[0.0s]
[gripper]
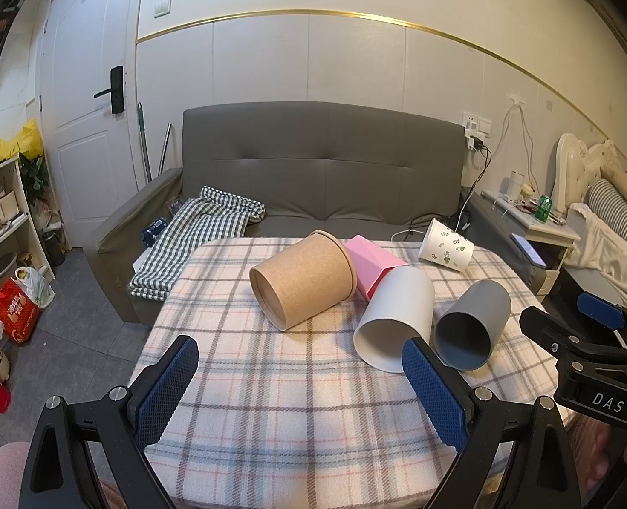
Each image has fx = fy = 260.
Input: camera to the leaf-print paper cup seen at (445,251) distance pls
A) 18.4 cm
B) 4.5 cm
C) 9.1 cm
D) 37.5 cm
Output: D
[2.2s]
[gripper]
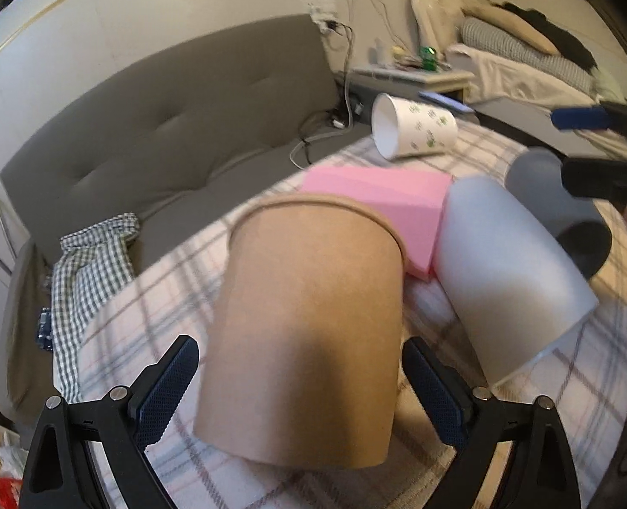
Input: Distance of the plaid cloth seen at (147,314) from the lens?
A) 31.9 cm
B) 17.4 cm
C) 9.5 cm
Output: B
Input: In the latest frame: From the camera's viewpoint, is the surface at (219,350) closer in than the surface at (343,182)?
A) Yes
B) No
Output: A
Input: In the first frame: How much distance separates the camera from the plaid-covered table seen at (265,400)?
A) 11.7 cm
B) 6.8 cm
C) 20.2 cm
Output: C
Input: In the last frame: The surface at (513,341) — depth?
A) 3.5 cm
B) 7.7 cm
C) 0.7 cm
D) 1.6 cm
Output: B
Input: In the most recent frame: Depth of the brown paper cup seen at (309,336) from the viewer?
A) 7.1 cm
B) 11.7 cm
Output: A
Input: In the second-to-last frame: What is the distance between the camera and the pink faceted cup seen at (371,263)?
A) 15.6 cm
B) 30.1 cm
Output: B
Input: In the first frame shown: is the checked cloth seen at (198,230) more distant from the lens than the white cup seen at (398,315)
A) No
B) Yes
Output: B
